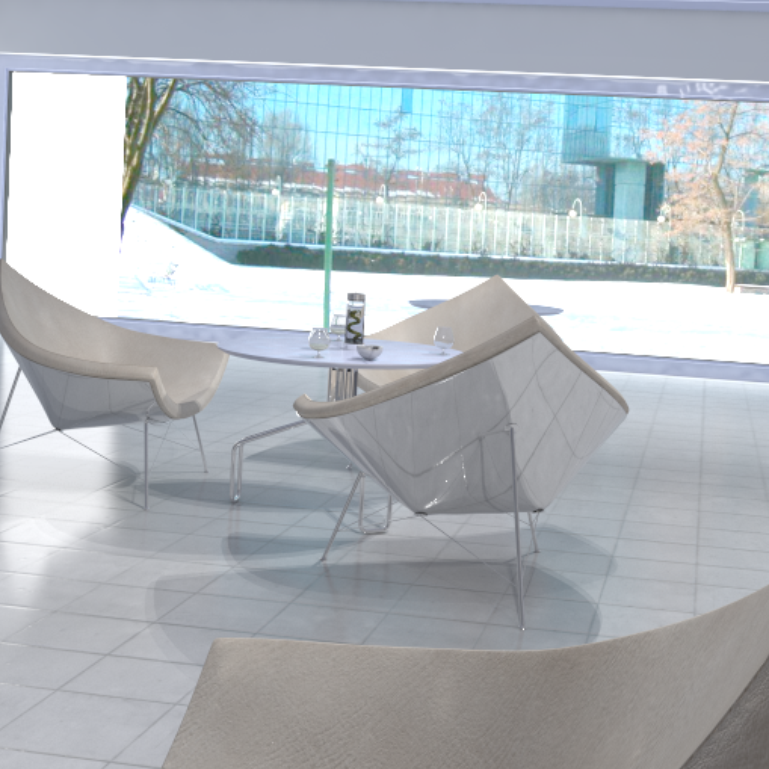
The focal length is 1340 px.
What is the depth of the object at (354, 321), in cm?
443.7
